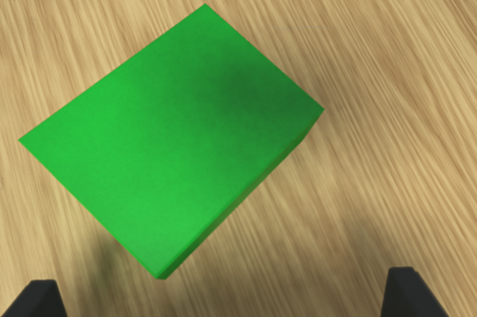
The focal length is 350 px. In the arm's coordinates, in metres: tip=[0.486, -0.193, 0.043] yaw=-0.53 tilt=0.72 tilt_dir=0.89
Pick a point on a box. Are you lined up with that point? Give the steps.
Box: at (175, 138)
Where the gripper would land if lowered straight down: (219, 298)
Offset right in the image ≈ -0.014 m
Offset up in the image ≈ 0.047 m
Image right, in the arm's axes = (cos(yaw), sin(yaw)) = (cos(-0.53), sin(-0.53)) = (0.863, -0.506)
Image up, in the arm's axes = (-sin(yaw), cos(yaw)) = (0.506, 0.863)
Move = offset right * image right + offset up * image up = -0.014 * (0.863, -0.506) + 0.047 * (0.506, 0.863) = (0.012, 0.048) m
Target = tip + move = (0.486, -0.193) + (0.012, 0.048) = (0.498, -0.145) m
Length of the move = sqrt(0.012^2 + 0.048^2) = 0.049 m
Lined up (within 0.02 m)? 0.049 >= 0.02, so no
